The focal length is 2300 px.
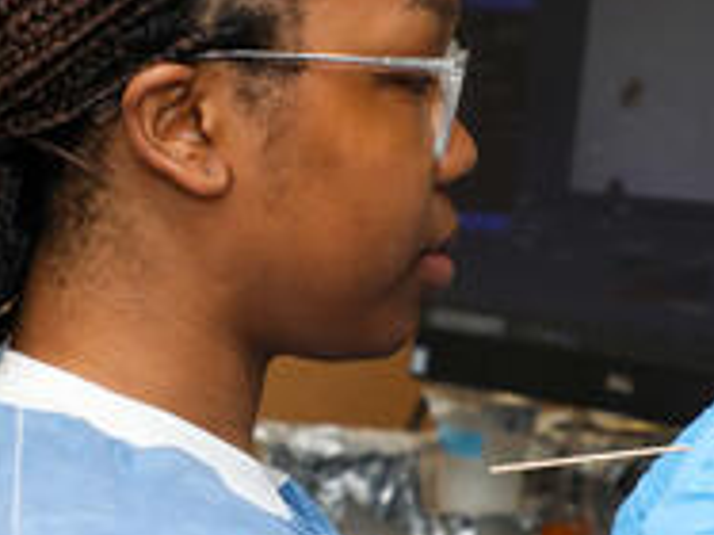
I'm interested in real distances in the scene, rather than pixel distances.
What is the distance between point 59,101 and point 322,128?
4.3 inches

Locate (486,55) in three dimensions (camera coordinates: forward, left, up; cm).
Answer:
(174, -10, 16)

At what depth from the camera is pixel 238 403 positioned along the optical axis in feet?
3.29

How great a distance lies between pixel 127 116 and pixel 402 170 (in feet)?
0.40

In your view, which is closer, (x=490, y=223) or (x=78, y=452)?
(x=78, y=452)

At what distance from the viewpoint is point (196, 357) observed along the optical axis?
0.97 meters

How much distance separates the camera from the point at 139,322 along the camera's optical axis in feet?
3.18

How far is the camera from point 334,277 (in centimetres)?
97

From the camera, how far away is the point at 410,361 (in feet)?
6.02

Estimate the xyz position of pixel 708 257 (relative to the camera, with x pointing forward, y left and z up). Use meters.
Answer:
(1.51, -0.23, 0.01)

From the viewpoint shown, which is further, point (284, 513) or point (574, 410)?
point (574, 410)

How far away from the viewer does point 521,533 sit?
5.43 ft

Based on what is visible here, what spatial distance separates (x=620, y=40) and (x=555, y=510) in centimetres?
35

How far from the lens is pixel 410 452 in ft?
5.64

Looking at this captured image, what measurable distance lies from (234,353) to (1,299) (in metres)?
0.10

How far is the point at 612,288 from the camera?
1.60 meters

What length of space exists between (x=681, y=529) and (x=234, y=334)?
0.21 metres

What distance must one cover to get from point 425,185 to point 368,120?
5cm

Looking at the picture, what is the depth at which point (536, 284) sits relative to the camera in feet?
5.50

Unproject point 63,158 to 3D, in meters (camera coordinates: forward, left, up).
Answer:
(0.96, 0.12, 0.05)
